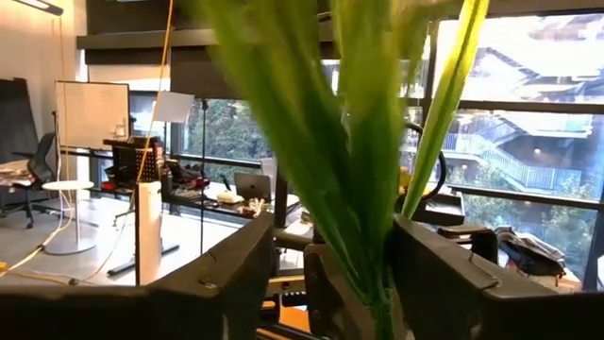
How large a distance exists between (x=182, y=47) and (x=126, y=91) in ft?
2.81

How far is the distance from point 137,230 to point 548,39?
3769 mm

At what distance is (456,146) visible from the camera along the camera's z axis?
3091mm

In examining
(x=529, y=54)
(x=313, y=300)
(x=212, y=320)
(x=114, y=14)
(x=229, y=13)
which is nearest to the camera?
(x=212, y=320)

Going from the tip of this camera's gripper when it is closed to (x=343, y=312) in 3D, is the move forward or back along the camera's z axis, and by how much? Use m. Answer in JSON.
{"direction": "forward", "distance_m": 0.069}

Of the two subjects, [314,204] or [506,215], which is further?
[506,215]

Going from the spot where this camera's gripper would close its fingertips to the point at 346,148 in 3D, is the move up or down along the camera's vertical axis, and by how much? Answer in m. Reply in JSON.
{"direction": "up", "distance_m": 0.027}

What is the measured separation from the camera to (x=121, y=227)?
355.1 cm

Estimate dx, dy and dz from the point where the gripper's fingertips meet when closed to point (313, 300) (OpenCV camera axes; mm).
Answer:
(-5, 60, 79)

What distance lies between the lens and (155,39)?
347.7 cm

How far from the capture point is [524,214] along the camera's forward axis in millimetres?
2952

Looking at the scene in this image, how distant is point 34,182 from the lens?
339.9cm

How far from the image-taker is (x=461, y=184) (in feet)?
10.20

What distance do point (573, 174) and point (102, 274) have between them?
430.2 cm

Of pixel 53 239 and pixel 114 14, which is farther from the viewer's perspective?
pixel 114 14

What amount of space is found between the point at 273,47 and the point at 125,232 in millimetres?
3947

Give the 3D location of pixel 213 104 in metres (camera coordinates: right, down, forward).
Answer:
(-1.066, -0.806, 3.567)

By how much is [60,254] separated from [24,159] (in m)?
1.51

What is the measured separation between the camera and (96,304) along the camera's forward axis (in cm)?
3.5

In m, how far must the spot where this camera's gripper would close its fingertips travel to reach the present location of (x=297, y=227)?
1.02

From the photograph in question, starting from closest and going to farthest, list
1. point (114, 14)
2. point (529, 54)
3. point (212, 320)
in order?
point (212, 320) < point (529, 54) < point (114, 14)

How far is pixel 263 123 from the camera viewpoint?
93mm

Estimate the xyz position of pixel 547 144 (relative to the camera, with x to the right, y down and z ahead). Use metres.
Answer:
(2.290, -0.276, 2.846)

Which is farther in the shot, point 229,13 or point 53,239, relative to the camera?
point 53,239

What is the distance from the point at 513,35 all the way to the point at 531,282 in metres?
3.59

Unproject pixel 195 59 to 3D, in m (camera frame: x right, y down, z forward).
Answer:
(-1.251, -1.299, 3.487)

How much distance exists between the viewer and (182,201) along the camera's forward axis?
7.191 ft
